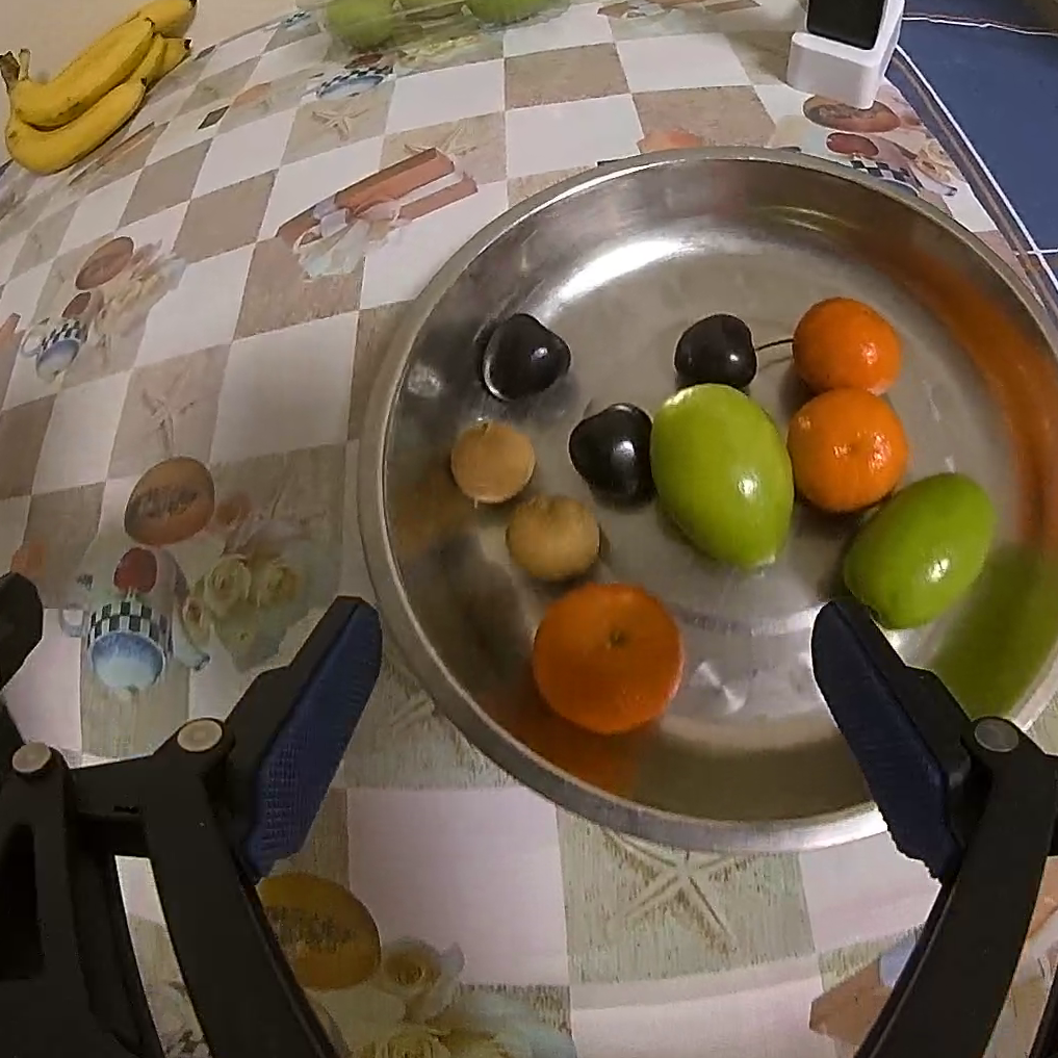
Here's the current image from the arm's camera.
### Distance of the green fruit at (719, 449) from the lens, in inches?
6.8 inches.

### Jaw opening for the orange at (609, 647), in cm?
4.0 centimetres.

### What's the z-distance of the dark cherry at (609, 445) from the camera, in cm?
19.3 centimetres.

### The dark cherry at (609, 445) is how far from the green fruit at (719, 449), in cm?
3.6 centimetres.

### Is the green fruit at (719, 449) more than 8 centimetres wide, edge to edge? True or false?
False.

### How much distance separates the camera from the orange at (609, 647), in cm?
15.3 centimetres.

